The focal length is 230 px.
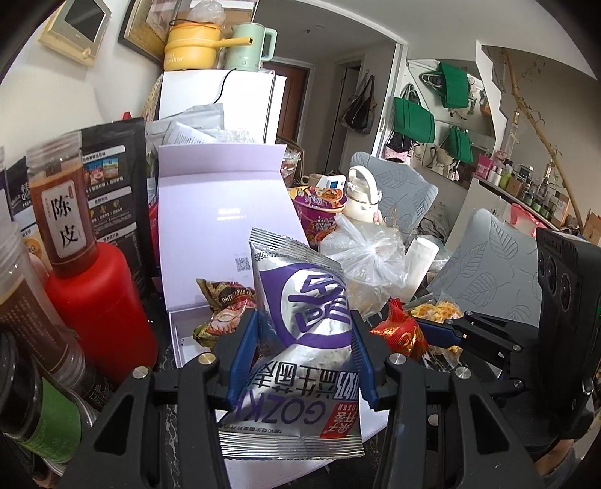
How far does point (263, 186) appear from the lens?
38.7 centimetres

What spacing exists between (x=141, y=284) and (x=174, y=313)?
93 mm

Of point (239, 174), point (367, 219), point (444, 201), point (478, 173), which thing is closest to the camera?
point (239, 174)

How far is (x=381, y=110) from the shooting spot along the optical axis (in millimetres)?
1621

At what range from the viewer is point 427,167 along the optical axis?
79.13 inches

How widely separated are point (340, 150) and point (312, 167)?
2.166 ft

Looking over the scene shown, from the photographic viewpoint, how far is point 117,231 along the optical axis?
223 mm

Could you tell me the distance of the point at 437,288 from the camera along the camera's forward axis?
631 millimetres

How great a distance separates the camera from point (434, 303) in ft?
1.301

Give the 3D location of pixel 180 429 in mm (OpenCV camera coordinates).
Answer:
(-32, 47, 43)

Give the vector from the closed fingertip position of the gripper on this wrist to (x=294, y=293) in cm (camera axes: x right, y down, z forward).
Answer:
(-0.2, -1.6, -2.3)

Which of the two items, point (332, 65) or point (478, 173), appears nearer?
point (478, 173)

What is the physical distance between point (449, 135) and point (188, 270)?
2612 millimetres

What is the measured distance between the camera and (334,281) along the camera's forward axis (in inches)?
4.37

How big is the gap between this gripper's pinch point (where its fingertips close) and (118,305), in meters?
0.169

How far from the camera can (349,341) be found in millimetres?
92

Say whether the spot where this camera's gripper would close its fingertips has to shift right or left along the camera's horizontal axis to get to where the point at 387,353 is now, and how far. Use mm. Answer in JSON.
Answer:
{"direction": "right", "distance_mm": 36}

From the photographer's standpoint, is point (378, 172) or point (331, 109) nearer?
point (378, 172)

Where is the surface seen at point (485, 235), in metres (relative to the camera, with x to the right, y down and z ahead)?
(0.559, -0.058, 0.524)

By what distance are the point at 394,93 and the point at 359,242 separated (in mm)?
1870

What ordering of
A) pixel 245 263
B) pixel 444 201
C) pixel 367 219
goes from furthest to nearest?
1. pixel 444 201
2. pixel 367 219
3. pixel 245 263

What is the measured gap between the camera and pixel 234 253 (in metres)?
0.309

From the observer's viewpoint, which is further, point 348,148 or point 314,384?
point 348,148

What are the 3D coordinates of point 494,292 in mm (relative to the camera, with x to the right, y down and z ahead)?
(553, 108, 472)

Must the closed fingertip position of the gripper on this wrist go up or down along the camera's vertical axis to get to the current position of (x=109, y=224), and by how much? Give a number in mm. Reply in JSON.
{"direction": "up", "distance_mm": 72}

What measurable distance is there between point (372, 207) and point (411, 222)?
208 mm

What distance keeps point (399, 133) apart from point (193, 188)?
6.113 ft
